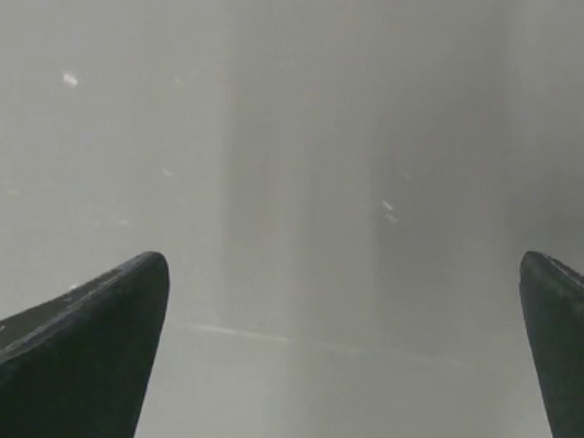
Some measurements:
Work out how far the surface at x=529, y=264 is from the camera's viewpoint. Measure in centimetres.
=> 14.4cm.
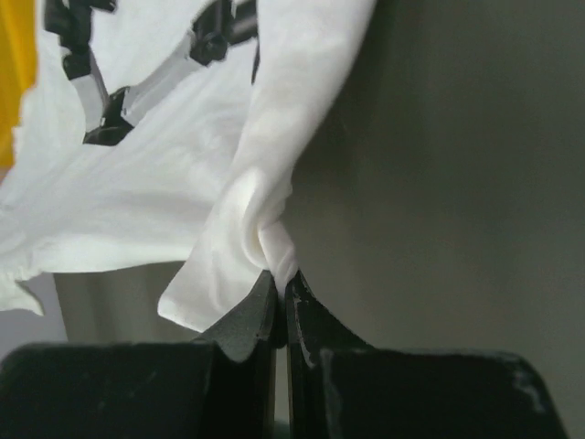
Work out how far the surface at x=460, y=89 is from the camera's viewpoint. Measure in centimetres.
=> 18.3cm.
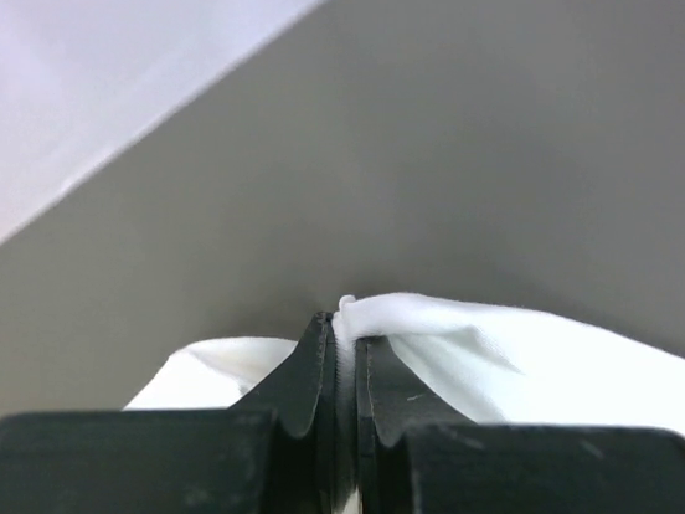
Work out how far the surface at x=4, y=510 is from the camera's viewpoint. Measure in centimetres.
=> 3.0cm.
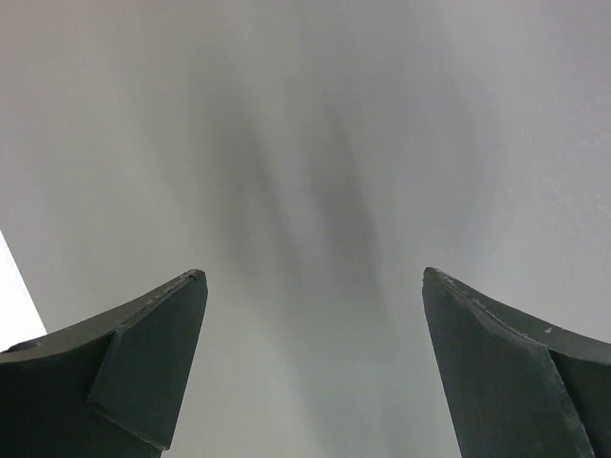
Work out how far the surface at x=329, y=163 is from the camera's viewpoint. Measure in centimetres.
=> 20.0cm.
